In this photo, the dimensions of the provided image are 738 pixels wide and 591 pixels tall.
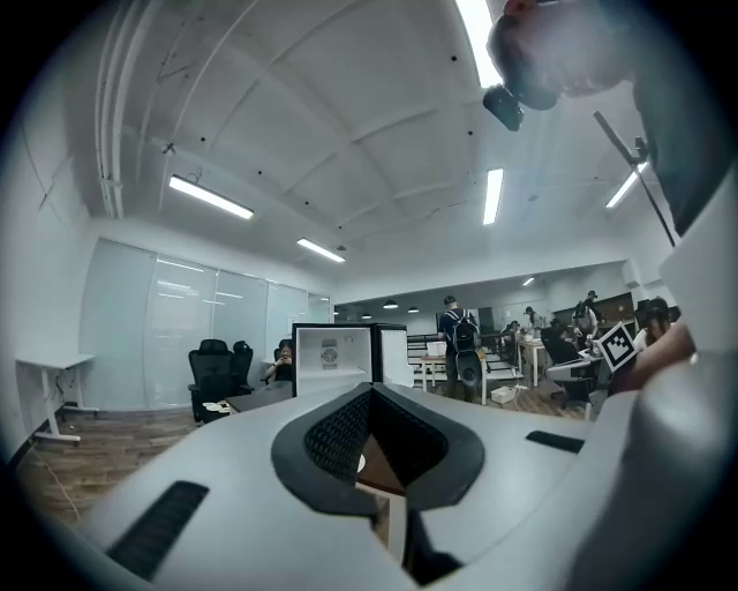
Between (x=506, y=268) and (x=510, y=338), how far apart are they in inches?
59.49

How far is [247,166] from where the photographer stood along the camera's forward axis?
2.109 m

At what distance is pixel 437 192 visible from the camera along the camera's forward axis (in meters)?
2.982

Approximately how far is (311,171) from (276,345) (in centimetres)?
348.6

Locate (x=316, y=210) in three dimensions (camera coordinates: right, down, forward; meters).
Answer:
(-1.103, -1.905, 3.458)

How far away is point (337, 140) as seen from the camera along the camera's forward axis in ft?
6.520

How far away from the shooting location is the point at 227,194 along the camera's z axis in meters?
2.364

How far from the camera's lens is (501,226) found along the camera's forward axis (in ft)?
10.477

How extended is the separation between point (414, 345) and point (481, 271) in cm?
231.6

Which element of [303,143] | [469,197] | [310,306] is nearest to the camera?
[303,143]

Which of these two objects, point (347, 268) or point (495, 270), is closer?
point (495, 270)

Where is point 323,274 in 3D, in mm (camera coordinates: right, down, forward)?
(-1356, -757, 5233)

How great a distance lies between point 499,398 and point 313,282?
488.3 centimetres

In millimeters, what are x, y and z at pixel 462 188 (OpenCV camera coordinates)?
(1835, -2125, 2795)

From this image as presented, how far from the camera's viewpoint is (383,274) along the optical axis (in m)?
4.542

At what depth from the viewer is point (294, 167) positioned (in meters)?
2.356

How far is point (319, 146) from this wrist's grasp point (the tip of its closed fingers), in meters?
3.102

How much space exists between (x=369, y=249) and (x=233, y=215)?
11.124ft

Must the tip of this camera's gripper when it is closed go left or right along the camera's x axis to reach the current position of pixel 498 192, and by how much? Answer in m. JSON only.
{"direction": "right", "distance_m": 1.723}

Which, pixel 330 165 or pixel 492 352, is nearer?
pixel 330 165

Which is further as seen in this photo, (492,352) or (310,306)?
(310,306)

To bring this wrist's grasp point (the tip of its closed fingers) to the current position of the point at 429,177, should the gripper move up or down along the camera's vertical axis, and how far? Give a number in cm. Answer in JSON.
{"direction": "up", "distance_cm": 222.8}

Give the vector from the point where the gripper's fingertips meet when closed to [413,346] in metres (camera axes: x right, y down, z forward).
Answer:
(1.122, 1.137, 4.050)

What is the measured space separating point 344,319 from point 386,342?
4726 millimetres

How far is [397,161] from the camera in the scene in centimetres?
238.1

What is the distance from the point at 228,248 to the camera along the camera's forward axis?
9.527 ft

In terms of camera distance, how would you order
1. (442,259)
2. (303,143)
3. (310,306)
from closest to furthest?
(303,143)
(442,259)
(310,306)
